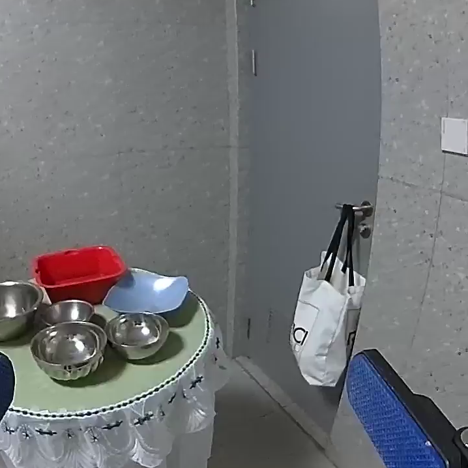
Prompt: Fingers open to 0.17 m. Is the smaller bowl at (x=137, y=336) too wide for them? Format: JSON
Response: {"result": false}

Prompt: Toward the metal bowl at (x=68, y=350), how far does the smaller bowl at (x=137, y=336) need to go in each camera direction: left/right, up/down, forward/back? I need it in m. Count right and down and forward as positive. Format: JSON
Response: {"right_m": -0.126, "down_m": 0.021, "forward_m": -0.046}

